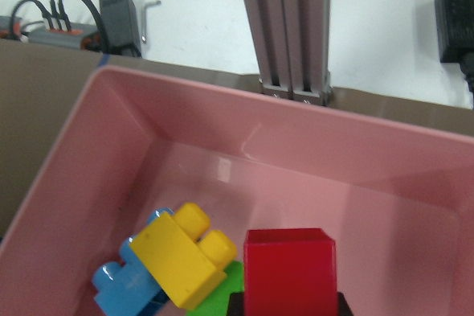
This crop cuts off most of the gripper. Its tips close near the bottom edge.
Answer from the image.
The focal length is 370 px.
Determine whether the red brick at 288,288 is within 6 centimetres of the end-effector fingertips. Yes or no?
yes
